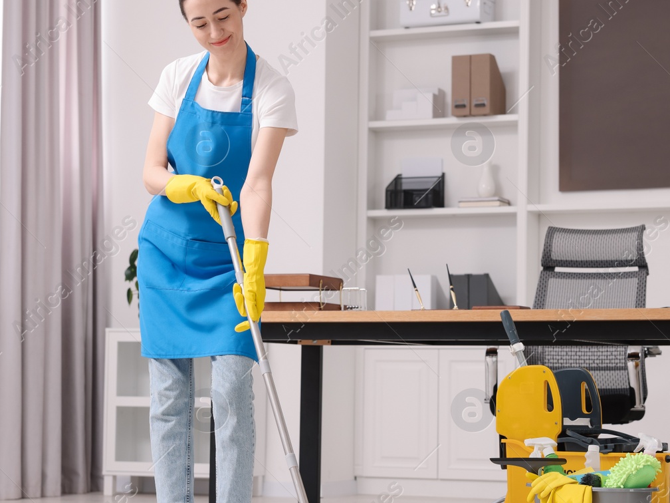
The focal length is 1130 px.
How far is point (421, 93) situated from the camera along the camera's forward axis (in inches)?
204

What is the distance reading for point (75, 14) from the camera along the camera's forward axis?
4957 millimetres

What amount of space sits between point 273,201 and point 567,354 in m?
1.76

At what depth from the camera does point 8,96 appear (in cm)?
447

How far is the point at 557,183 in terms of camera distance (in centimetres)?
509

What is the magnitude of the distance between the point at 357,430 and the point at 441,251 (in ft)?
3.01

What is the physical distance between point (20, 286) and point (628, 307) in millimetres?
2361

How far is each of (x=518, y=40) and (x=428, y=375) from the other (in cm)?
159

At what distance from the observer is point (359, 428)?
5045 mm

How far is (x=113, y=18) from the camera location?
5285 mm

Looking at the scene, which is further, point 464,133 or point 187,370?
point 464,133

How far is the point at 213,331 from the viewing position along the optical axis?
2.48 metres

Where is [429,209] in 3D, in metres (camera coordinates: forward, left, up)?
(5.10, -0.43, 0.19)

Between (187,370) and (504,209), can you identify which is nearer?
(187,370)

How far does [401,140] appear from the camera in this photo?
536cm

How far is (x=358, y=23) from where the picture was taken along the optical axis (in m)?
5.31

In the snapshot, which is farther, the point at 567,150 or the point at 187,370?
the point at 567,150

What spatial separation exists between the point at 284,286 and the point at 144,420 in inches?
65.8

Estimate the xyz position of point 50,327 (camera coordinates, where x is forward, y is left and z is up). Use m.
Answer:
(4.61, 1.17, -0.31)

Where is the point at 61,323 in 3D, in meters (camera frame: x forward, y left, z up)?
(4.77, 1.16, -0.30)

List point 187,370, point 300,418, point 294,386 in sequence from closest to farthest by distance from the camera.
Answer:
1. point 187,370
2. point 300,418
3. point 294,386

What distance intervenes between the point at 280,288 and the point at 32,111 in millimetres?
1775

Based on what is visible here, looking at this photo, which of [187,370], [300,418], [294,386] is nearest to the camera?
[187,370]
